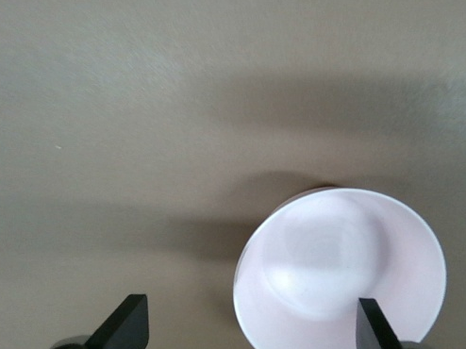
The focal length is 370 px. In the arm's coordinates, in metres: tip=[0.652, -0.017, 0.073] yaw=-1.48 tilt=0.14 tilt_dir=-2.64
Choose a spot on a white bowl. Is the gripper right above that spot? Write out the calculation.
White bowl: pixel (334, 247)
Spot straight below the gripper: (253, 265)
Offset right in the picture ≈ 0.053 m
Offset up in the picture ≈ 0.003 m
Picture right, in the arm's axes = (cos(yaw), sin(yaw)) = (cos(-1.48), sin(-1.48)) = (0.091, -0.996)
Picture up, in the arm's axes = (-sin(yaw), cos(yaw)) = (0.996, 0.091)
Move = offset right * picture right + offset up * picture up = 0.053 * (0.091, -0.996) + 0.003 * (0.996, 0.091) = (0.008, -0.053) m
Target = tip + move = (0.652, -0.017) + (0.008, -0.053) = (0.660, -0.070) m
Length of the move = sqrt(0.008^2 + (-0.053)^2) = 0.054 m
Lined up (within 0.02 m)? 0.054 >= 0.02, so no
